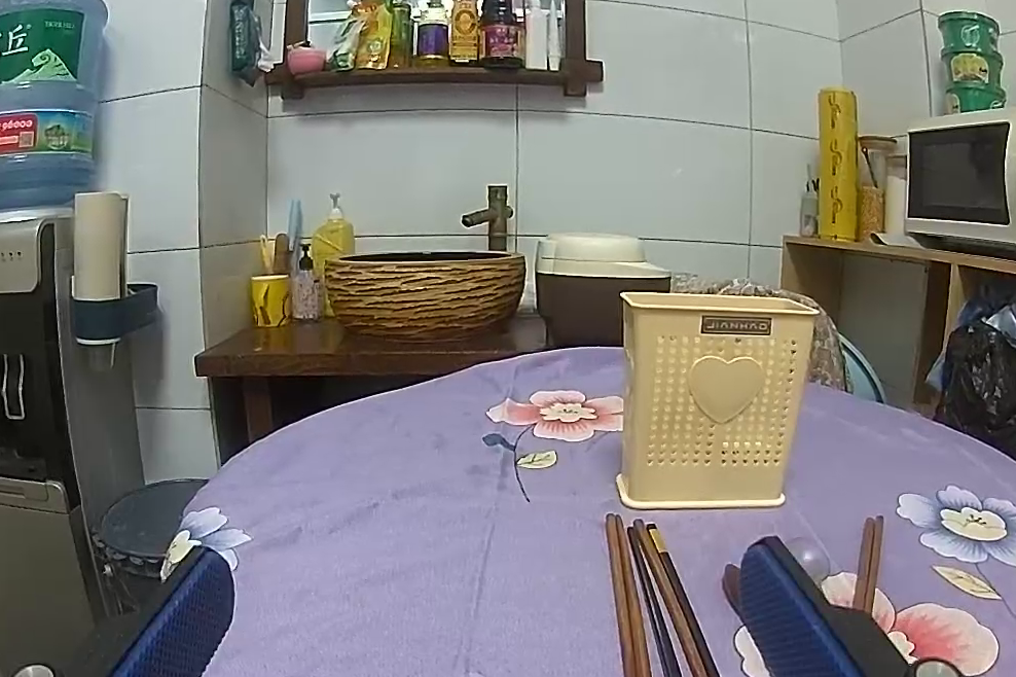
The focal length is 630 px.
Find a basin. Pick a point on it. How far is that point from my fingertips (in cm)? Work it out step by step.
Where the fingertips would meet: at (485, 530), depth ~ 13.1 cm
Basin: at (426, 289), depth ~ 104.2 cm
Ahead = object depth - fingertip depth = 104.2 - 13.1 = 91.1 cm
Right of the fingertips ~ -10.1 cm
Down from the fingertips ~ -16.1 cm
Distance = sqrt(ahead**2 + right**2 + down**2) = sqrt(91.1**2 + (-10.1)**2 + (-16.1)**2) = 93.1 cm
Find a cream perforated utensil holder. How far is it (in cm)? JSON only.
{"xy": [712, 415], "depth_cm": 43.7}
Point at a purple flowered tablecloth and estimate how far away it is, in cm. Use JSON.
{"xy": [403, 601], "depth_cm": 34.4}
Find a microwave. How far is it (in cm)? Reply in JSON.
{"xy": [993, 175], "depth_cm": 80.6}
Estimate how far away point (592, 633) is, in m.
0.316
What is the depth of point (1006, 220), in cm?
79.0
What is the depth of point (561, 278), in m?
1.004
